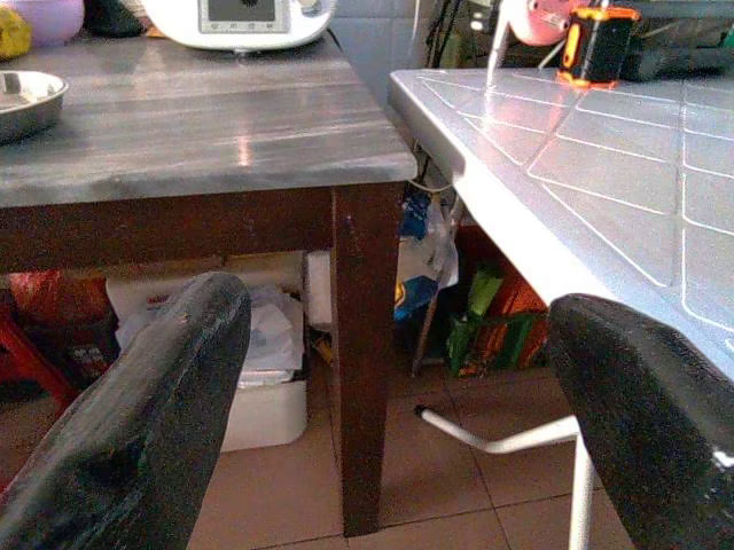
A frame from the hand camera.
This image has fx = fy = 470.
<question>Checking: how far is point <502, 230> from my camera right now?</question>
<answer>Its depth is about 335 mm.</answer>
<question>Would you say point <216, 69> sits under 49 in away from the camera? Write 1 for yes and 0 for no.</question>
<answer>1</answer>
